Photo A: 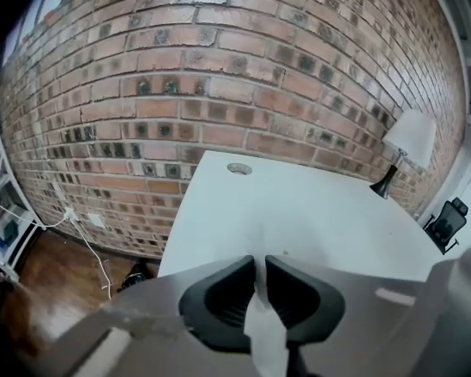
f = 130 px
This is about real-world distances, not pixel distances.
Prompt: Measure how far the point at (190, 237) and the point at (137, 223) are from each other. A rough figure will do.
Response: approx. 58 centimeters

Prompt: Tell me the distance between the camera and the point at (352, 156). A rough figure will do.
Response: approx. 38 centimeters

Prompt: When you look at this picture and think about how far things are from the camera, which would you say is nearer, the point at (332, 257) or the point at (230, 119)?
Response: the point at (332, 257)

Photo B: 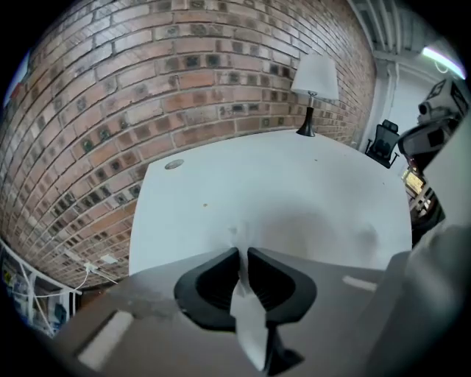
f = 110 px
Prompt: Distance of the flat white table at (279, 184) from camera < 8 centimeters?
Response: no

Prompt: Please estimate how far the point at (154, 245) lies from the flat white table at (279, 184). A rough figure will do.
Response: approx. 23 centimeters

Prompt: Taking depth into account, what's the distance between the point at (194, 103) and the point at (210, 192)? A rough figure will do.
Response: approx. 32 centimeters

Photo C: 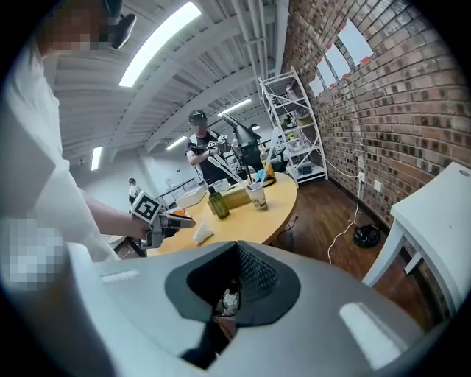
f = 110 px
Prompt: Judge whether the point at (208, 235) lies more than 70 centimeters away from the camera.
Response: no

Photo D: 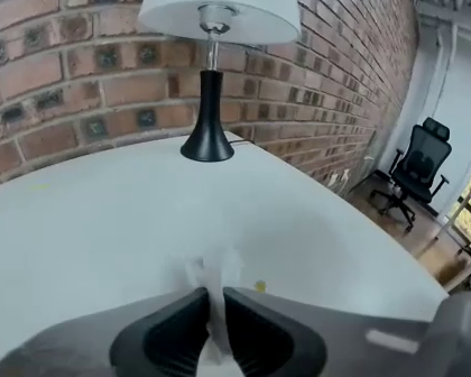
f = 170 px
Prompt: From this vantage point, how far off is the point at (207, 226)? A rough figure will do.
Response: approx. 16 centimeters

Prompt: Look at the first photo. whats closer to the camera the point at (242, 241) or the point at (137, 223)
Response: the point at (242, 241)

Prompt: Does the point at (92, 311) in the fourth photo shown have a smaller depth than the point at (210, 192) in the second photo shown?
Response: yes

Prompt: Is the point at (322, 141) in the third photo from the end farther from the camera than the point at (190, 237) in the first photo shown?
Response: yes

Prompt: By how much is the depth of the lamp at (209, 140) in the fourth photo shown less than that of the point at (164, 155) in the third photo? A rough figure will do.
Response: 442 centimeters

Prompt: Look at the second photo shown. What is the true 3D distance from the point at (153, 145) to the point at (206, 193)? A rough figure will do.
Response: approx. 30 centimeters

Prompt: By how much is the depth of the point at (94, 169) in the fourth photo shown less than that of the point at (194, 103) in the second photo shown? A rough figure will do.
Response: 8 centimeters

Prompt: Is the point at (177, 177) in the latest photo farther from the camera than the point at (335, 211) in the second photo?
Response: yes

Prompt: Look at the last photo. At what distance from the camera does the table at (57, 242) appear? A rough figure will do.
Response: approx. 11 centimeters

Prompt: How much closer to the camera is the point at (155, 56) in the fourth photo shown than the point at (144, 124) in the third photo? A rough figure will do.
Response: 252 centimeters

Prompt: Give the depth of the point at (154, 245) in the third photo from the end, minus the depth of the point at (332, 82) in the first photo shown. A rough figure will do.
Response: -12 centimeters

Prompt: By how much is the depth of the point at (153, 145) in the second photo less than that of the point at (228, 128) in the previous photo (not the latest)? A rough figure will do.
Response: 401 centimeters

